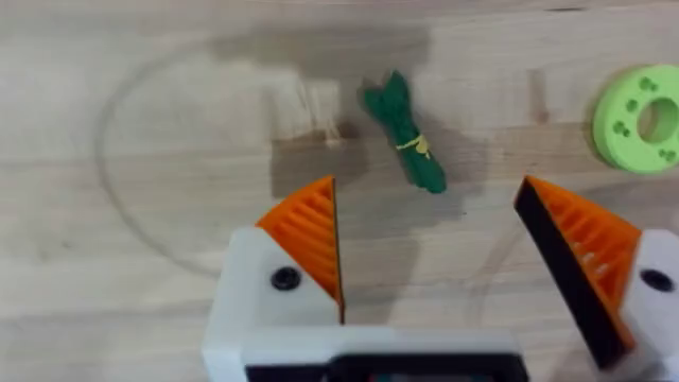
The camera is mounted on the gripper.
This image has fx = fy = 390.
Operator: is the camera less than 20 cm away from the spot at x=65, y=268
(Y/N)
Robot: N
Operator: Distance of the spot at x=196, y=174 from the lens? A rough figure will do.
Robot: 33 cm from the camera.
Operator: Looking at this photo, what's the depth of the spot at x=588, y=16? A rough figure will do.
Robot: It's about 33 cm away.
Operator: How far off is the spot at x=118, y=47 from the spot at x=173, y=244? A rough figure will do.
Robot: Roughly 17 cm.
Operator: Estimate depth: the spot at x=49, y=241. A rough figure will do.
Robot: Depth: 32 cm.
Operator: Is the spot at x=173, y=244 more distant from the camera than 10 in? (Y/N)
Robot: Y
